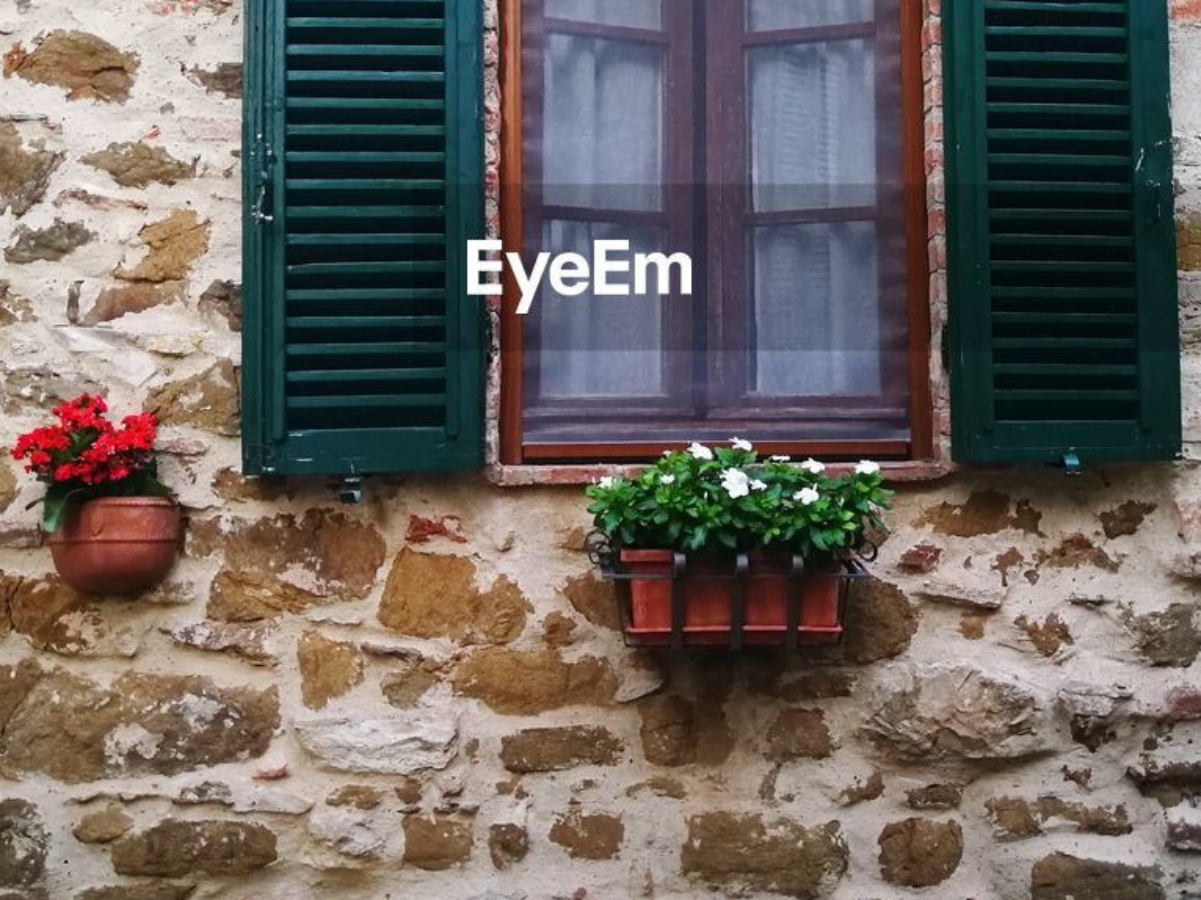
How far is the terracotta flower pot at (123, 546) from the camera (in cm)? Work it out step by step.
Endpoints: (47, 545), (182, 545)
Physical span ≈ 27.3 cm
Span in the image = 182 − 47 = 135 px
Focal length ≈ 1380 px
Depth = focal length × physical span / span in the image = 1380 × 27.3 / 135 = 279.1 cm
